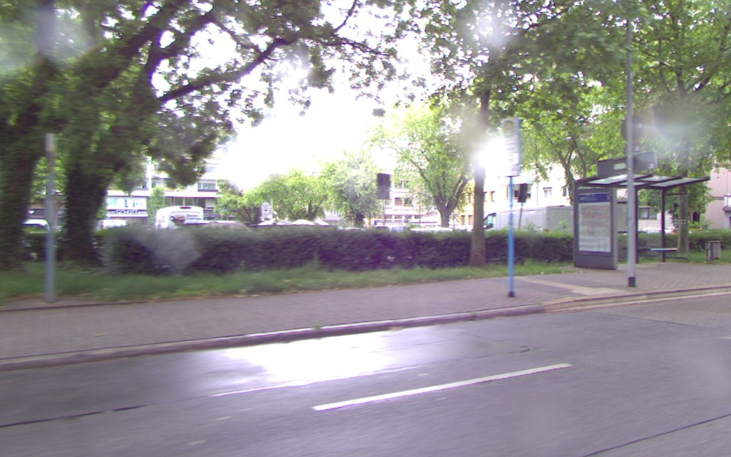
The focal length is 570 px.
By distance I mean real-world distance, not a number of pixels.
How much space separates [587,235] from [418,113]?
30.6 metres

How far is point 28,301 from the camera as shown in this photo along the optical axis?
31.3 feet

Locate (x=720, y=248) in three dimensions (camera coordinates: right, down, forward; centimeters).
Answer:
(1322, 71, 2091)

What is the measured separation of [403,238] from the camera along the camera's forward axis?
17.4m

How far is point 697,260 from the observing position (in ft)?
59.7

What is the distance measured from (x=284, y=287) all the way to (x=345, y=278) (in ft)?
4.90

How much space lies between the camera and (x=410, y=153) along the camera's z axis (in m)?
45.8

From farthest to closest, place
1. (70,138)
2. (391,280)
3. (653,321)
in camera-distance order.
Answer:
(391,280)
(70,138)
(653,321)

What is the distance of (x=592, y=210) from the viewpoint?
56.0ft

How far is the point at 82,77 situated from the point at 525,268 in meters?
11.5

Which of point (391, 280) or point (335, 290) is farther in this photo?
point (391, 280)

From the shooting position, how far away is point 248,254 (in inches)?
560

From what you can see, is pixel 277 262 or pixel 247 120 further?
pixel 247 120

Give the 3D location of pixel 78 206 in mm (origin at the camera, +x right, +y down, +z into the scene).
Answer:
(-8273, -620, 16659)

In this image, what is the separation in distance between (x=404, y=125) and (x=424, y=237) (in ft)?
102

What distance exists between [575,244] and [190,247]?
11.4 m

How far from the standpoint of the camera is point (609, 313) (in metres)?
9.47

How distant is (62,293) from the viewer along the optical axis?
10.6 meters

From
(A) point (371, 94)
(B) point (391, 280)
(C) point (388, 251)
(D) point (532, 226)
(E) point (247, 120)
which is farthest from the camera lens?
(E) point (247, 120)

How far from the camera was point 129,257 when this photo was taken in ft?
42.9

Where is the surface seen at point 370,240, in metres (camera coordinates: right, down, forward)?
(0.16, 0.31, 15.98)

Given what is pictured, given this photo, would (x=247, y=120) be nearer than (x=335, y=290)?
No

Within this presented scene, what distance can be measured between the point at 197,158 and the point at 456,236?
10.3m
